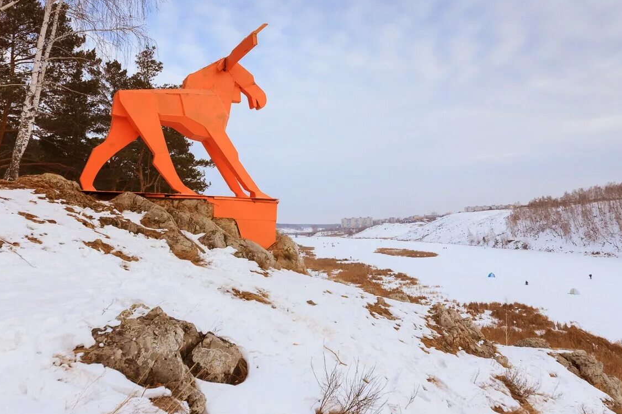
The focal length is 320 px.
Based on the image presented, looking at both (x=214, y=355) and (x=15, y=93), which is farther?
(x=15, y=93)

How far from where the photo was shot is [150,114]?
25.8 feet

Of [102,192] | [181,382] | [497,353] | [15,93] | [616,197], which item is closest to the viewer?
[181,382]

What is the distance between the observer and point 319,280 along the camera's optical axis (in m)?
8.51

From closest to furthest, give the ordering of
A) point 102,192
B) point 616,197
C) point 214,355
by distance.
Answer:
point 214,355 < point 102,192 < point 616,197

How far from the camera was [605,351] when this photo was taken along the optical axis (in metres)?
9.29

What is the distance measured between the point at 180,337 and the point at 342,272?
61.8 ft

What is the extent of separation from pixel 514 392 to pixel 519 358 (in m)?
2.01

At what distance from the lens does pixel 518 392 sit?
4959 millimetres

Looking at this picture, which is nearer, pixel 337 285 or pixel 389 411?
pixel 389 411

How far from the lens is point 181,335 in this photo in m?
3.23

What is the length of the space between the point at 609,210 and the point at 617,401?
46301 millimetres

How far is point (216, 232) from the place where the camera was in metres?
7.72

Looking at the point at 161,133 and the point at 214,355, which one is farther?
the point at 161,133

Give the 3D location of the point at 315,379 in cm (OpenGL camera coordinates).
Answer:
(5, -197, -367)

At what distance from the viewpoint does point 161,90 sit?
26.6 feet

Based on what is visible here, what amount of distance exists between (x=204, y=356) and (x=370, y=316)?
395cm

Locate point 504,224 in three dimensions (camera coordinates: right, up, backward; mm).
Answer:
(33863, -3048, -55968)

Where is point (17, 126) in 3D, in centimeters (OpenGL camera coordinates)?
(-1223, 337, -1317)

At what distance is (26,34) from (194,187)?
9.48 m

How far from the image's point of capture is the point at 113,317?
3161 mm

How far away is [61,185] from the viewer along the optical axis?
7.49 metres

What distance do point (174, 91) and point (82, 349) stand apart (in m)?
7.07
